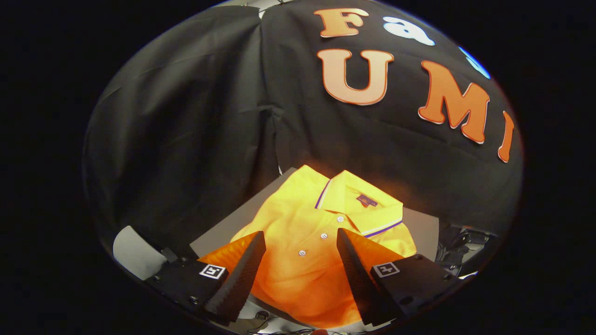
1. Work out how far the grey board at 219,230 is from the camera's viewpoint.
~9.5 inches
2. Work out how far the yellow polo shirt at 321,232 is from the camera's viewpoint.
~9.2 inches
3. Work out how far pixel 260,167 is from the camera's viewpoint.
~34.4 inches
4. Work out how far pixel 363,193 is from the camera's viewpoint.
~12.2 inches
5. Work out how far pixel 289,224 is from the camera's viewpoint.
~9.8 inches
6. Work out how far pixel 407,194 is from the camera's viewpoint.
~24.7 inches
